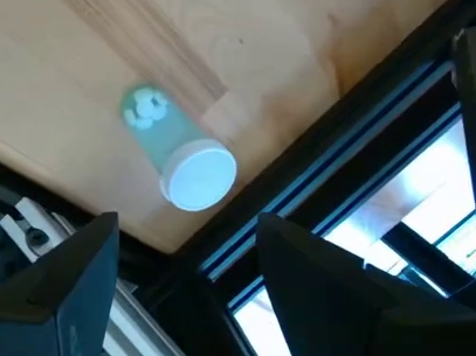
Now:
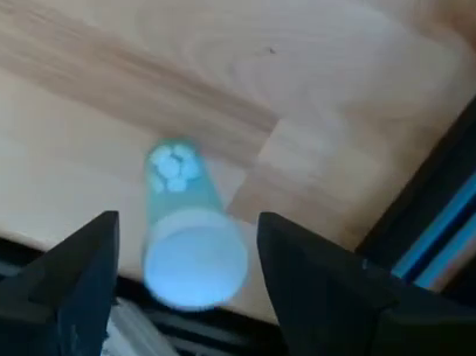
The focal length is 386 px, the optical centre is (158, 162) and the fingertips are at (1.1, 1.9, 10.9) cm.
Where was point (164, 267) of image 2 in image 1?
[183, 183]
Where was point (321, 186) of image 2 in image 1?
[231, 146]
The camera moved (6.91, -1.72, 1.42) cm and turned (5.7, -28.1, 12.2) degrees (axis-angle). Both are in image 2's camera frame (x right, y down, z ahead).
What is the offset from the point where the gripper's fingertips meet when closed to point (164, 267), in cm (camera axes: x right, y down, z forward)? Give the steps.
Same point in image 1: (183, 183)
Lens distortion: small
With the camera's turn undone = (183, 183) rotated by (-5.7, 28.1, -12.2) degrees = (407, 200)
Disparity in x = 407 - 164 = 243 px
Pixels from centre = 407 - 158 = 249 px
Depth = (focal length × move right - pixels from centre × move ahead) / disparity = (386 × 6.91 - 249 × 1.42) / 243 = (2667.26 - 353.58) / 243 = 2313.68 / 243 = 9.5 cm
Right of the camera = (x - centre x) × depth / focal length = (164 - 158) × 9.5 / 386 = 0.1 cm
Down from the camera = (y - centre y) × depth / focal length = (267 - 162) × 9.5 / 386 = 2.6 cm
Offset = (right, down, depth) - fingertips = (0.1, 2.6, 9.5) - (1.1, 1.9, 10.9) = (-1.0, 0.7, -1.4) cm
Would the fingertips close on that exact spot? yes
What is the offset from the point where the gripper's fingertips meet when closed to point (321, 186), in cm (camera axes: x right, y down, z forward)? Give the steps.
Same point in image 1: (231, 146)
Lens distortion: small
With the camera's turn undone = (231, 146) rotated by (-5.7, 28.1, -12.2) degrees = (464, 143)
Disparity in x = 464 - 321 = 143 px
Pixels from centre = 464 - 158 = 306 px
Depth = (focal length × move right - pixels from centre × move ahead) / disparity = (386 × 6.91 - 306 × 1.42) / 143 = (2667.26 - 434.52) / 143 = 2232.74 / 143 = 15.6 cm
Right of the camera = (x - centre x) × depth / focal length = (321 - 158) × 15.6 / 386 = 6.6 cm
Down from the camera = (y - centre y) × depth / focal length = (186 - 162) × 15.6 / 386 = 1.0 cm
Offset = (right, down, depth) - fingertips = (6.6, 1.0, 15.6) - (1.1, 1.9, 10.9) = (5.5, -0.9, 4.7) cm
Would the fingertips close on that exact spot? no
